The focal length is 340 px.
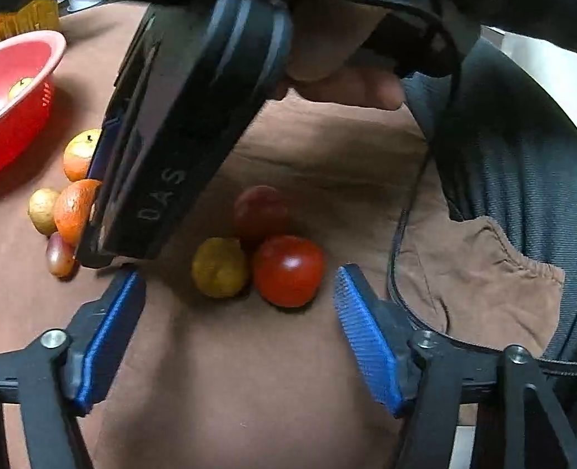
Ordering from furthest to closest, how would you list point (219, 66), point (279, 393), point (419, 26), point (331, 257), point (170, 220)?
point (331, 257), point (279, 393), point (419, 26), point (170, 220), point (219, 66)

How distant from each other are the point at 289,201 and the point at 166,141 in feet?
0.403

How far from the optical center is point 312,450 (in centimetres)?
12.3

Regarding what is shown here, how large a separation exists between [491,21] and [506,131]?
9.9 centimetres

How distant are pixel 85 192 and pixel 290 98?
0.165 m

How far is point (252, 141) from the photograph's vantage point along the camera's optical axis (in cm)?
21.8

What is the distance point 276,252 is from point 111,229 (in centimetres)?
7.2

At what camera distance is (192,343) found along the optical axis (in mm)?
147

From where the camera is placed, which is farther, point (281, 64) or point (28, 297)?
point (28, 297)

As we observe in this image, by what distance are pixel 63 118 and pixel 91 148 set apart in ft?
0.350

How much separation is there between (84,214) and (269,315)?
10.2 centimetres

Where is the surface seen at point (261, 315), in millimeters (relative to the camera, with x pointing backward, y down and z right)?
(-156, 38, -12)

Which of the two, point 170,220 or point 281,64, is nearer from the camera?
point 281,64

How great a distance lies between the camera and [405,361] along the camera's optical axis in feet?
0.258

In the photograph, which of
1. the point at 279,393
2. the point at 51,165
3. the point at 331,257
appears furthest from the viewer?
the point at 51,165

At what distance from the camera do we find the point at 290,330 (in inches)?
6.01

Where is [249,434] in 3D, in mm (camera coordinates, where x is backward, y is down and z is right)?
(-126, 85, -13)

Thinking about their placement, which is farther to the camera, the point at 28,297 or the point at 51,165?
the point at 51,165

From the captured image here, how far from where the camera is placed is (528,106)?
19.8cm

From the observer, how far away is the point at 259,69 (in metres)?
0.066

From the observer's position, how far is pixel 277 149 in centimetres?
21.5

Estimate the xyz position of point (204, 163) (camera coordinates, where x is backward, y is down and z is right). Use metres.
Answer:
(-0.081, -0.017, -0.021)

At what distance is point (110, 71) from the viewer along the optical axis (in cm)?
27.2
